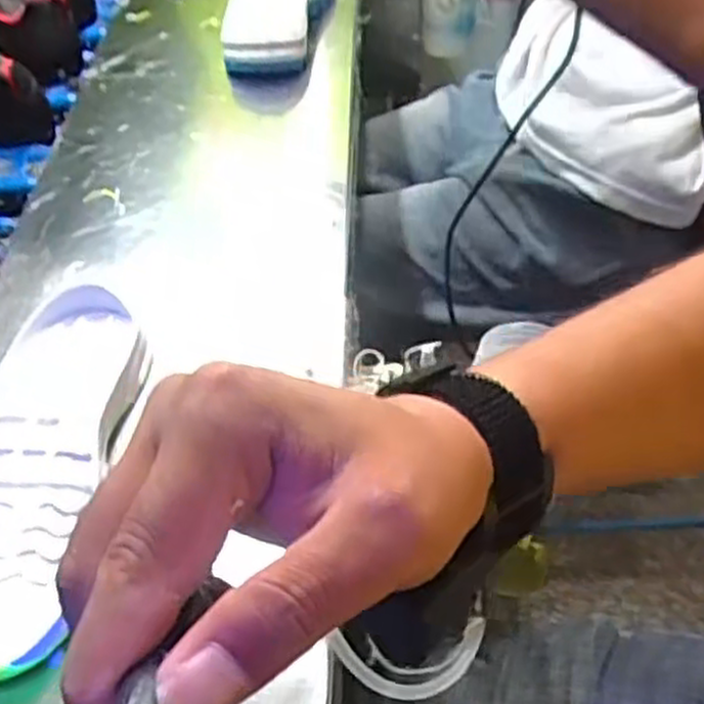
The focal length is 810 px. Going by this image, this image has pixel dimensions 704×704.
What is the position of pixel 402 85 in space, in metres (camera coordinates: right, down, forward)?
(0.070, -0.348, 1.119)

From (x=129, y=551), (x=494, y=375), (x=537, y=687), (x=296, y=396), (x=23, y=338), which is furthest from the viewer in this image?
(x=23, y=338)

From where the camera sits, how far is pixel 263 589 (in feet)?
0.558

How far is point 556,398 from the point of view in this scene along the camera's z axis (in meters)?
0.253

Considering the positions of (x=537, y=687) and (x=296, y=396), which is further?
(x=537, y=687)

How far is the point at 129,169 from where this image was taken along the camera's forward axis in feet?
2.108

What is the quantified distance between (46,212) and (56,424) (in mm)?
225

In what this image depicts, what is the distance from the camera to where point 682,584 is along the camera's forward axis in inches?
43.14

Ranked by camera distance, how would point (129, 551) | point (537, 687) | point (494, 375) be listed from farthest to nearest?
point (537, 687), point (494, 375), point (129, 551)

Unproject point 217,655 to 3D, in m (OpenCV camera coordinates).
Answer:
(-0.028, 0.063, 0.164)

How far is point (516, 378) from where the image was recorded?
10.07 inches

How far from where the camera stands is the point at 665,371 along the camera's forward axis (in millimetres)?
279

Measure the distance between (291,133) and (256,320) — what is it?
7.99 inches

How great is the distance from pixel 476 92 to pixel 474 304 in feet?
0.839

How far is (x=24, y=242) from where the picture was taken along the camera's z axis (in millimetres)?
591

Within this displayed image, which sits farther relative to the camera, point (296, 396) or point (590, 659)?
point (590, 659)

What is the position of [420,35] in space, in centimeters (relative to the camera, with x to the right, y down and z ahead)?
(8.8, -39.3, 107.0)

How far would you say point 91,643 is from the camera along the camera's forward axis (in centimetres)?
17.3

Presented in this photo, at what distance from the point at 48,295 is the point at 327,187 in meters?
0.306

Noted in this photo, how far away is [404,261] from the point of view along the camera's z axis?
82.7cm

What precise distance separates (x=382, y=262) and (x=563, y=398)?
1.917 ft

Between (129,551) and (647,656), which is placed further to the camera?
(647,656)

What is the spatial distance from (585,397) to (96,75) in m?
0.638
